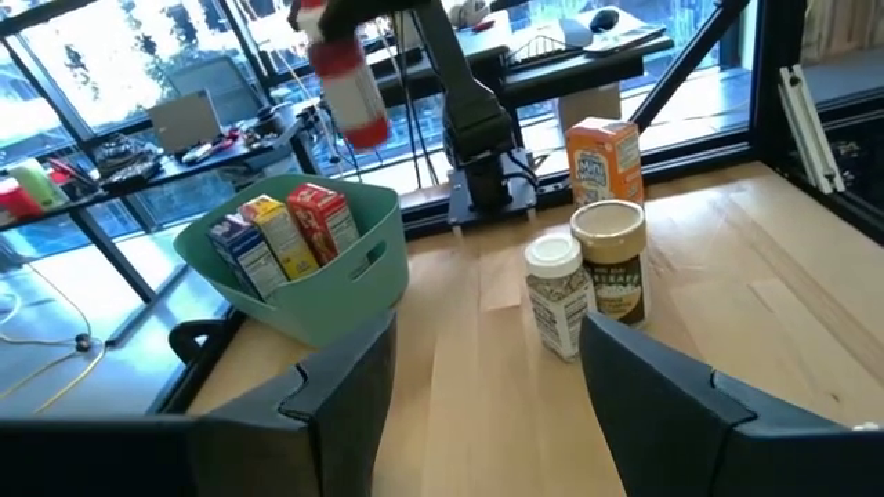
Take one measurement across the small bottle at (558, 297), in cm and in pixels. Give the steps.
Physical span ~ 5.0 cm
Edges: (532, 304), (591, 290)
Span in pixels = sqrt((591 - 532)**2 + (304 - 290)**2) = 61 px
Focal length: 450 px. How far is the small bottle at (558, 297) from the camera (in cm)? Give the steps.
Depth = focal length * physical span / span in pixels = 450 * 5.0 / 61 = 36.9 cm
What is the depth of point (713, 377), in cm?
7.1
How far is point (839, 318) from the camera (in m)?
0.35
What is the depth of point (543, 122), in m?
2.74
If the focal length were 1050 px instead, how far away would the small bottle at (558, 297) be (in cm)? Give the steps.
Depth = focal length * physical span / span in pixels = 1050 * 5.0 / 61 = 86.1 cm
